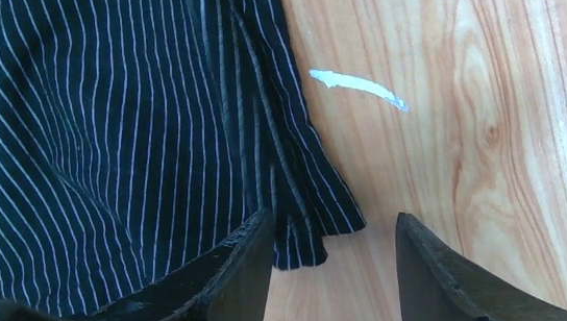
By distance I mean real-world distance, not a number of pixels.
The straight-line distance between point x=549, y=48 and point x=508, y=159 is 1.3 inches.
The direct distance between point x=496, y=47 and point x=374, y=74 works out to 1.5 inches.
The range from the camera to point x=508, y=159 is 5.1 inches.
